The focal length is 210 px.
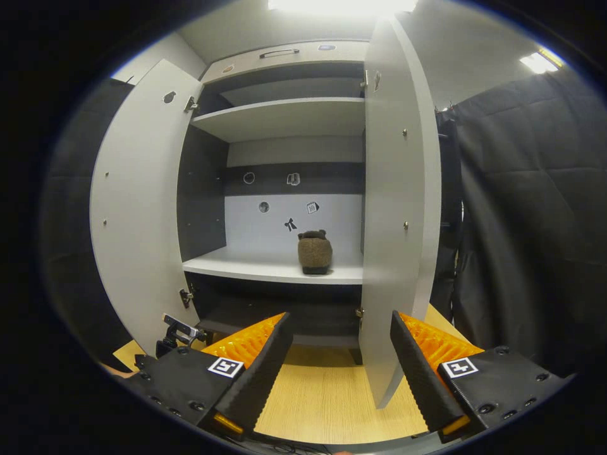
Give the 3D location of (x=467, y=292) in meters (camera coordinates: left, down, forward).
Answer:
(-0.826, 0.387, 0.738)

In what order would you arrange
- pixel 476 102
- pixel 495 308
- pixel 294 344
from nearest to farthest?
pixel 294 344 → pixel 495 308 → pixel 476 102

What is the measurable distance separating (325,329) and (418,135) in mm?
534

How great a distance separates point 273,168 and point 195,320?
63.9cm

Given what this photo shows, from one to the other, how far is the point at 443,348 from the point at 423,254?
2.97 inches

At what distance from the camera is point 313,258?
17.43 inches

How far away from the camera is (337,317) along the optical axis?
1.775 ft

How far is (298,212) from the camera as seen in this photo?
73.5cm

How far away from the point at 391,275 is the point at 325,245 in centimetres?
26.3

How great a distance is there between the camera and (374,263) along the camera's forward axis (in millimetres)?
293

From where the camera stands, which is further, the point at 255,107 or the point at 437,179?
the point at 255,107

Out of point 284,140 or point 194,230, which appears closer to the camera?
point 194,230

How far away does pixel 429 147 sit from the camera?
0.112 m

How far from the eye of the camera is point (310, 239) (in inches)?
17.90

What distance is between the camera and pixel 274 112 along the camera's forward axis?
47.2cm

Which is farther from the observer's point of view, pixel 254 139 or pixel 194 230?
pixel 254 139

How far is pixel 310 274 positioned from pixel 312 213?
13.28 inches

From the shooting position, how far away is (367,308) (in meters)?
0.345

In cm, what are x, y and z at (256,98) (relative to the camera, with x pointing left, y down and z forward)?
(21.1, -55.0, 61.0)

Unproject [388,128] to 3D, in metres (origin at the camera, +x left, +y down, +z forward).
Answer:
(-0.096, -0.138, 0.203)

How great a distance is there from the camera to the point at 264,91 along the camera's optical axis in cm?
56.0

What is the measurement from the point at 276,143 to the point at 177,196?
432 mm

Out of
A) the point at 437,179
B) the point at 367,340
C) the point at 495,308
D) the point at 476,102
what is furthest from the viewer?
the point at 476,102
